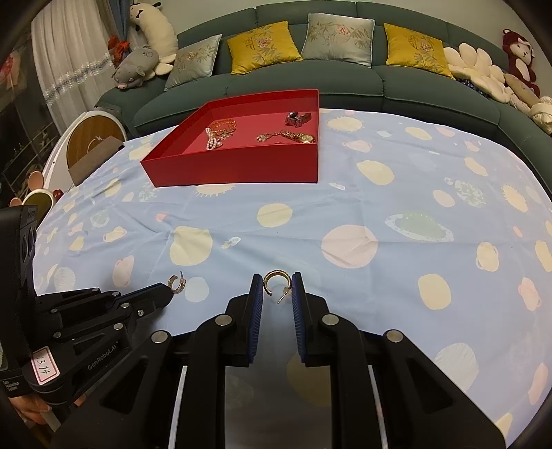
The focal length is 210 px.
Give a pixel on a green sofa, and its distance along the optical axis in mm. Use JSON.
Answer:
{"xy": [344, 83], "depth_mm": 703}

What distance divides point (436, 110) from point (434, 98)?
53 mm

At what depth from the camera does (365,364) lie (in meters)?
0.052

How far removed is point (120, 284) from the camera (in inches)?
6.97

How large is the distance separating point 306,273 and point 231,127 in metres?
0.327

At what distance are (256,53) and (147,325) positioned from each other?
4.378 feet

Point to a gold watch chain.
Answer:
(288,135)

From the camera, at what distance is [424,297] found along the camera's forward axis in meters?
0.126

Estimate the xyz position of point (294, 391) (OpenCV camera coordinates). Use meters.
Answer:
(0.012, 0.106, 0.104)

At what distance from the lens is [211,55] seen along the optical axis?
1020mm

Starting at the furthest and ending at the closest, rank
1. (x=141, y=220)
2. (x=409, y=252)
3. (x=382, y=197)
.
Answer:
(x=141, y=220) → (x=382, y=197) → (x=409, y=252)

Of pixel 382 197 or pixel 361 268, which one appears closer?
pixel 361 268

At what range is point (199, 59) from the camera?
1.012 metres

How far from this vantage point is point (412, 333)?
0.112 meters

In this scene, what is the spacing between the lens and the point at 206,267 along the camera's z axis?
7.00 inches

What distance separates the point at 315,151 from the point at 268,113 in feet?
0.843

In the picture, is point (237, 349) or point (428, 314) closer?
point (237, 349)

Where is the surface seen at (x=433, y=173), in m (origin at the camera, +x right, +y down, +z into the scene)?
(0.204, -0.066, 0.214)

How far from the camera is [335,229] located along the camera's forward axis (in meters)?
0.184
